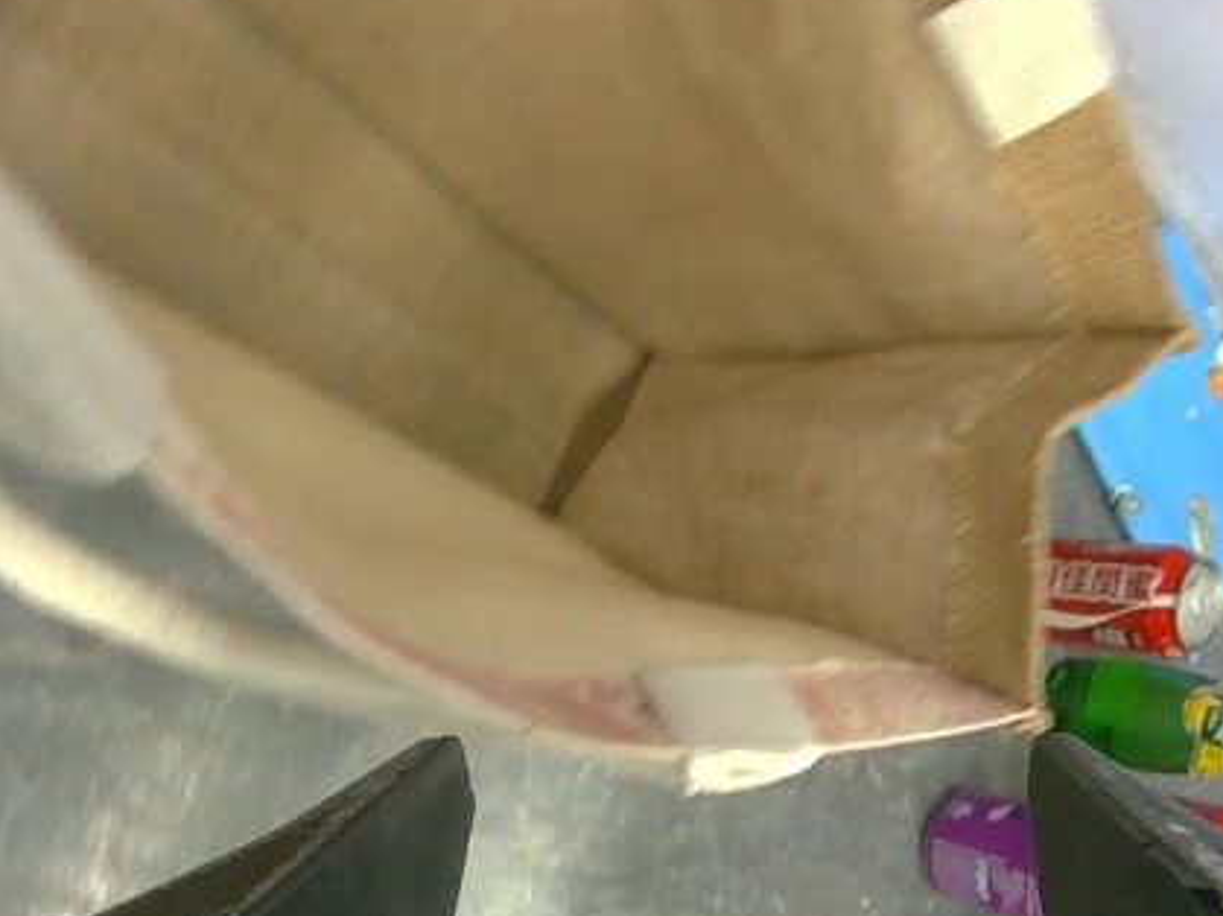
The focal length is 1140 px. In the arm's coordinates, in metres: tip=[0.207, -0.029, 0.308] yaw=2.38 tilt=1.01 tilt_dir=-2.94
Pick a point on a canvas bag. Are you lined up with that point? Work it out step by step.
Canvas bag: at (614, 301)
Spot straight below the gripper: (466, 683)
Error right in the picture ~ 0.186 m
Error up in the picture ~ 0.109 m
Picture right, in the arm's axes = (cos(yaw), sin(yaw)) = (cos(2.38), sin(2.38)) = (-0.724, 0.690)
Picture up, in the arm's axes = (-sin(yaw), cos(yaw)) = (-0.690, -0.724)
Move = error right * picture right + error up * picture up = 0.186 * (-0.724, 0.690) + 0.109 * (-0.690, -0.724) = (-0.210, 0.049) m
Target = tip + move = (0.207, -0.029) + (-0.210, 0.049) = (-0.003, 0.020) m
Length of the move = sqrt((-0.210)**2 + 0.049**2) = 0.216 m
Lined up (within 0.02 m)? 0.216 >= 0.02, so no
